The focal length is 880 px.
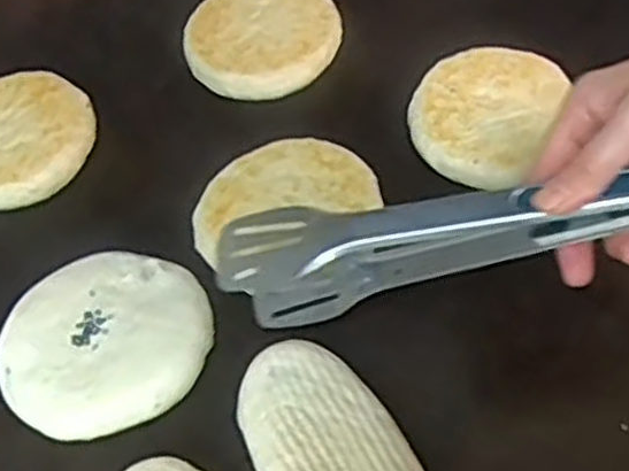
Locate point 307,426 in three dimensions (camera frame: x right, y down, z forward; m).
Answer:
(-0.003, 0.097, 0.449)

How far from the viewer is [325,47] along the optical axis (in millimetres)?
615

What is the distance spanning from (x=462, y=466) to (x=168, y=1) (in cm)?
44.0

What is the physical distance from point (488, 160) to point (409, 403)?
169 millimetres

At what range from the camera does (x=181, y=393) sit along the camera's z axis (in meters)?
0.48

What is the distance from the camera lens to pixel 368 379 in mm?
473

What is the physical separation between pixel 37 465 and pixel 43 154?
0.668 ft

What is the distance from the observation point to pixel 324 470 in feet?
1.43

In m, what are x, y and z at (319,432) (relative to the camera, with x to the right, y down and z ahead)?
(0.002, 0.100, 0.447)

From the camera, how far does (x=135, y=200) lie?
1.883ft

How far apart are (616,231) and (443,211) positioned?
0.277 feet

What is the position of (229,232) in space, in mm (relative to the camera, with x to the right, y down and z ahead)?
(-45, -2, 471)

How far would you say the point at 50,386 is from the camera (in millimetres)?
477

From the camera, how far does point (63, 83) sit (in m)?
0.61

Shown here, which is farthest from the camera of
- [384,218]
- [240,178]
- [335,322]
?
[240,178]

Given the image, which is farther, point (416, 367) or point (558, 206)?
point (416, 367)

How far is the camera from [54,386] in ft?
1.56

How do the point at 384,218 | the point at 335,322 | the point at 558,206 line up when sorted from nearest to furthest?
the point at 558,206 < the point at 384,218 < the point at 335,322

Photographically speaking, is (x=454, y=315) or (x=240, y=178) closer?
(x=454, y=315)

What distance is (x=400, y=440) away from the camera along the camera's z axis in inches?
17.64

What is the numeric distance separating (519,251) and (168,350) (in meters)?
0.20

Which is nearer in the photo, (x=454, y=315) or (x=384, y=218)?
(x=384, y=218)

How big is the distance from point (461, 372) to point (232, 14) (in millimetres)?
321
